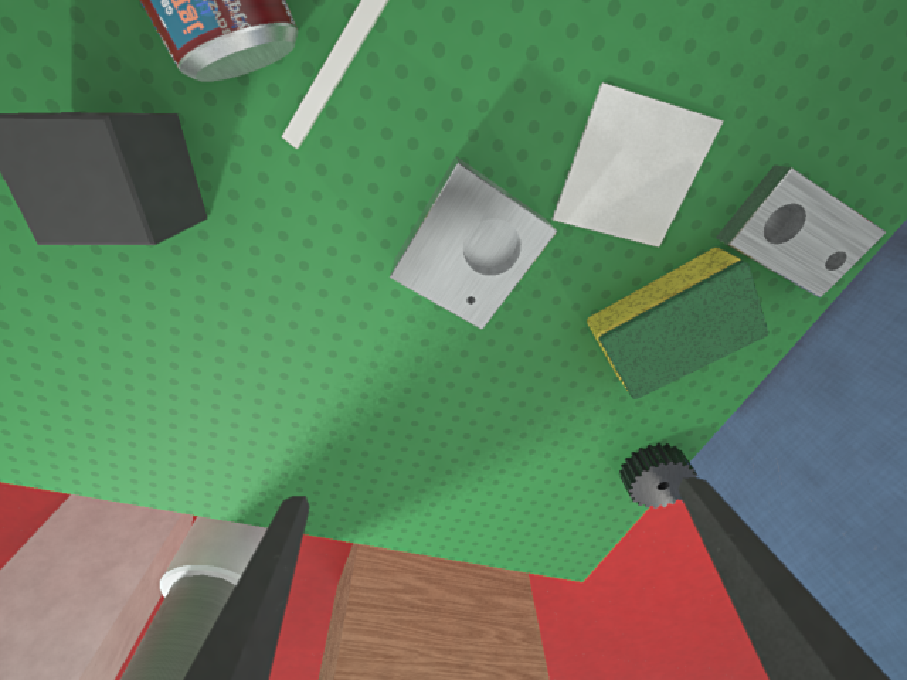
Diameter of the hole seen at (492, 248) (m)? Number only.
0.032
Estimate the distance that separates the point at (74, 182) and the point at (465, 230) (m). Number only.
0.176
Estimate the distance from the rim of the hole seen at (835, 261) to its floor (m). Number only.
0.007
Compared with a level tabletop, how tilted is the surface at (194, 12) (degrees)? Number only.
1
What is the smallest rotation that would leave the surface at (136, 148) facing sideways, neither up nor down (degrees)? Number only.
0
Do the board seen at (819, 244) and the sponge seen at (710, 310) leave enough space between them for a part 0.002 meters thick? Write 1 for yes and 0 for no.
1
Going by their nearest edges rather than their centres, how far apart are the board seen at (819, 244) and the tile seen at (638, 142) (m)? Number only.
0.034
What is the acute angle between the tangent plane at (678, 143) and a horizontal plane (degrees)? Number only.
0
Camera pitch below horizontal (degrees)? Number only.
60
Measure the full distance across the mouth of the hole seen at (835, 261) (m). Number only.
0.013
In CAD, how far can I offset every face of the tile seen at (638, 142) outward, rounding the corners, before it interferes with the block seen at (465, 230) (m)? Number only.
0.005
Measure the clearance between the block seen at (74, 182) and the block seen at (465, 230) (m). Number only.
0.110
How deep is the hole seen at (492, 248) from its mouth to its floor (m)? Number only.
0.013
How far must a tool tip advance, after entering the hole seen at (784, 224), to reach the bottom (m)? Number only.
0.013
